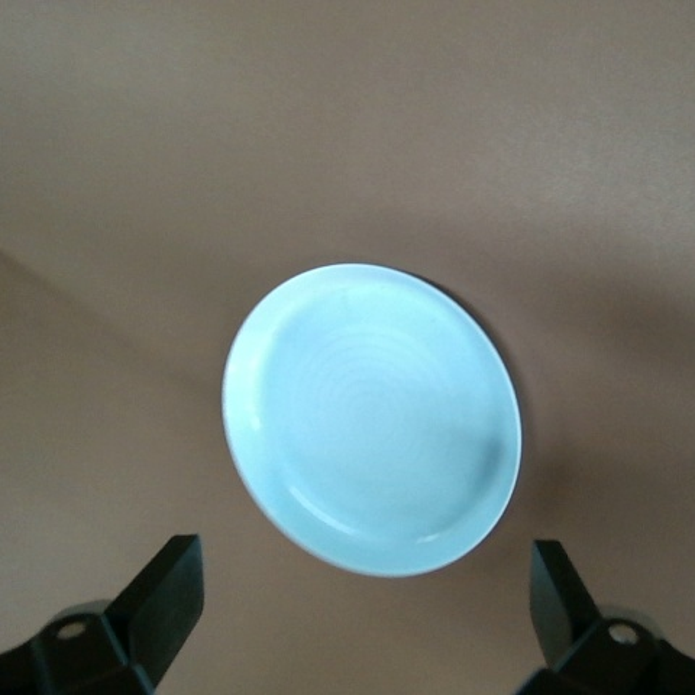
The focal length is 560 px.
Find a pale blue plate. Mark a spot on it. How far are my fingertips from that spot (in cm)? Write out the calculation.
Where the fingertips would meet: pixel (372, 553), depth: about 16.4 cm
Pale blue plate: pixel (372, 419), depth: about 33.3 cm
Forward = object depth - fingertip depth = 33.3 - 16.4 = 16.9 cm
Right of the fingertips: about -1.1 cm
Down from the fingertips: about -1.9 cm
Straight-line distance = sqrt(forward^2 + right^2 + down^2) = sqrt(16.9^2 + (-1.1)^2 + (-1.9)^2) = 17.0 cm
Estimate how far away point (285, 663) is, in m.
0.401
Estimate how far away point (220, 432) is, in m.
0.380
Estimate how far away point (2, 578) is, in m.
0.506
